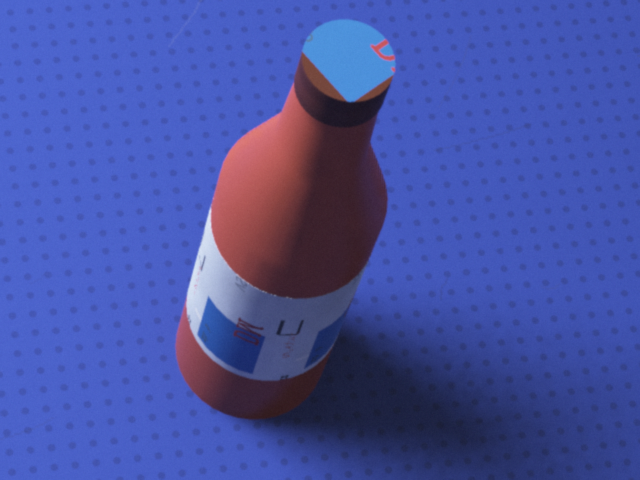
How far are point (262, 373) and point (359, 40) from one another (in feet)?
0.62

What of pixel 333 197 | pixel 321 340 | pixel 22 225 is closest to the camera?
pixel 333 197

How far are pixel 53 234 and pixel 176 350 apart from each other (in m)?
0.07

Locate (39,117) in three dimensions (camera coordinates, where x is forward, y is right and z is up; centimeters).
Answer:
(101.5, -11.5, 5.0)

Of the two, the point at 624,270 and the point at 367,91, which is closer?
the point at 367,91

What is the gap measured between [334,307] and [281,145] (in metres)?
0.09

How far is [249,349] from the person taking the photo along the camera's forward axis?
91.2 cm

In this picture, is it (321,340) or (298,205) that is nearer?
(298,205)

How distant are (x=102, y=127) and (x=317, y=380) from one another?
5.59 inches

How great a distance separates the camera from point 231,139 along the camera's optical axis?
1.02 meters

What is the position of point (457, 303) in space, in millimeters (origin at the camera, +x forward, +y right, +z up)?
(1008, 56, -26)

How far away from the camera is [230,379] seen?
3.088ft

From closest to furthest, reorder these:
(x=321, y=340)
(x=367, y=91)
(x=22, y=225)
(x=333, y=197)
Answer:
(x=367, y=91), (x=333, y=197), (x=321, y=340), (x=22, y=225)

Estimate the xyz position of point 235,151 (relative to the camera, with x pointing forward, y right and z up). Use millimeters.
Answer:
(856, -29, 31)

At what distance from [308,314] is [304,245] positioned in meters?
0.05

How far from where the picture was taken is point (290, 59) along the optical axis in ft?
3.43

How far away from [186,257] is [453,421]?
12.6 centimetres

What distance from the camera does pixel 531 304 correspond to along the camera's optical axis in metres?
1.01

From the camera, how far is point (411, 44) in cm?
105.9

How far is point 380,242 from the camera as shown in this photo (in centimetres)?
101.5

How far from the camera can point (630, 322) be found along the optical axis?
1.02m

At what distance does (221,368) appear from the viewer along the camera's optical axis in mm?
937
